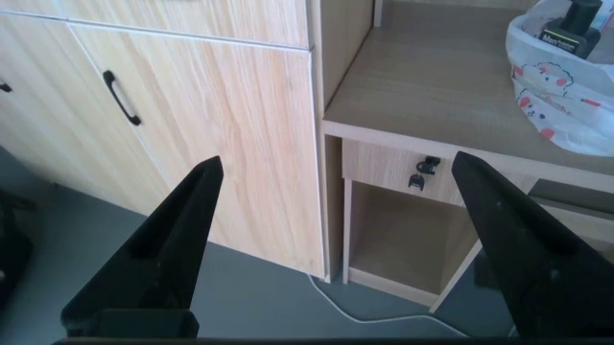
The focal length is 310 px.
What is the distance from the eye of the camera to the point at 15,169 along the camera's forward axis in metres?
1.319

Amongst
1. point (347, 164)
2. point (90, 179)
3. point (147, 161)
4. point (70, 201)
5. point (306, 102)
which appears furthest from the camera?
point (70, 201)

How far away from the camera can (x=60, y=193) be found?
4.066ft

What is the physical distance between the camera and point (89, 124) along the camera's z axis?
75.0 cm

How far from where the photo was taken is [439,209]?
100.7cm

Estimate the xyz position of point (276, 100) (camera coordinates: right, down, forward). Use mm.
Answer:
(-50, -124, 484)

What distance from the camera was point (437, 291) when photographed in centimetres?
87.1

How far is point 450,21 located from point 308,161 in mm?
426

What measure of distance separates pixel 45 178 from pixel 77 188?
184 mm

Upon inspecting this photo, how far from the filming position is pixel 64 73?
24.74 inches

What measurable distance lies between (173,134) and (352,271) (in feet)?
2.063

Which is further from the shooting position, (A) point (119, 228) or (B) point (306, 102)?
(A) point (119, 228)

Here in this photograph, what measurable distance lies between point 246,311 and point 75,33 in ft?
2.664

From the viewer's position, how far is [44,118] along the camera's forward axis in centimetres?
81.4

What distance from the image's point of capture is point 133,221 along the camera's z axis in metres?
1.145

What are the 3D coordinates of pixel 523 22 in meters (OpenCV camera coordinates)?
(0.307, -0.229, 0.452)

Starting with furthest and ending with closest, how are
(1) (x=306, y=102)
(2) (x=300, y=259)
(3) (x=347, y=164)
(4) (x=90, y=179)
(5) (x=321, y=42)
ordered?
(4) (x=90, y=179) > (2) (x=300, y=259) > (3) (x=347, y=164) > (1) (x=306, y=102) > (5) (x=321, y=42)

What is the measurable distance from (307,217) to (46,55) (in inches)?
24.18

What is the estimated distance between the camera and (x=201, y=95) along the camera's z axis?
53.2 cm

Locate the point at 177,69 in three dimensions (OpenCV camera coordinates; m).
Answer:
(-0.214, -0.181, 0.506)

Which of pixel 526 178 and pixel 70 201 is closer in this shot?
pixel 526 178

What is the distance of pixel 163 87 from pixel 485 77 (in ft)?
1.812
